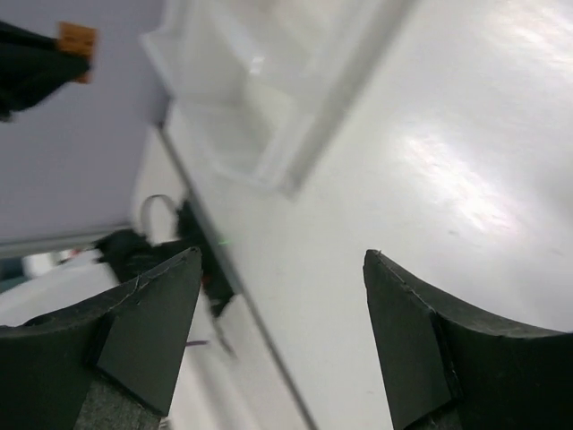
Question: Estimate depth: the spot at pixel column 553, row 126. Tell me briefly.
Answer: About 20.6 centimeters.

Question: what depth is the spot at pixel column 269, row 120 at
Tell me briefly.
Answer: 41.3 centimeters from the camera.

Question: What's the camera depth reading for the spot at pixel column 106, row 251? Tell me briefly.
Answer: 46.7 centimeters.

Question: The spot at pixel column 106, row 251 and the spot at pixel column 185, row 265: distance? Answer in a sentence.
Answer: The distance is about 39.8 centimeters.

